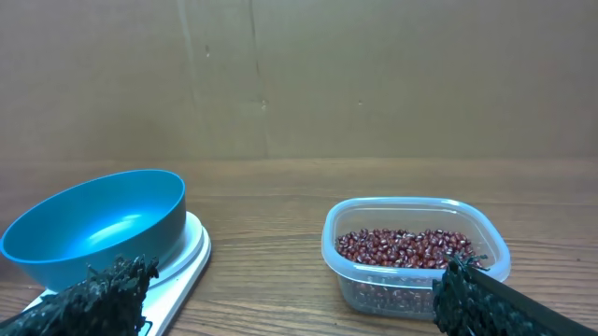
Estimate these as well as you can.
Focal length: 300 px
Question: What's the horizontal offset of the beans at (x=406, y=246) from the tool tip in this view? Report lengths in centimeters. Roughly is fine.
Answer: 11 centimeters right.

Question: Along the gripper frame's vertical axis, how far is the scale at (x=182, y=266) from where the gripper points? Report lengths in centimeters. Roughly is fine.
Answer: 16 centimeters down.

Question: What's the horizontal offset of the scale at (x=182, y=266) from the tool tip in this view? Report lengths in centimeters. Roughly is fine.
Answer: 12 centimeters left.

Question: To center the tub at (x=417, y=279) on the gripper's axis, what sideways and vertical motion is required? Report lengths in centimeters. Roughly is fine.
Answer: 9 centimeters right, 11 centimeters down.

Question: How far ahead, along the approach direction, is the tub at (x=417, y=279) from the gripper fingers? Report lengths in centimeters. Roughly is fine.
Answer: Approx. 11 centimeters.

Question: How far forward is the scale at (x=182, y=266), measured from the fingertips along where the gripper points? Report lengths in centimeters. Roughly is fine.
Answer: Approx. 18 centimeters.

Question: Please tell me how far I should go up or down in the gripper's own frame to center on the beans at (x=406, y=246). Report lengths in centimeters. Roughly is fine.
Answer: 13 centimeters down.

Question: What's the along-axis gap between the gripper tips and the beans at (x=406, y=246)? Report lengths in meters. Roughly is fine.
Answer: Approx. 0.17 meters.

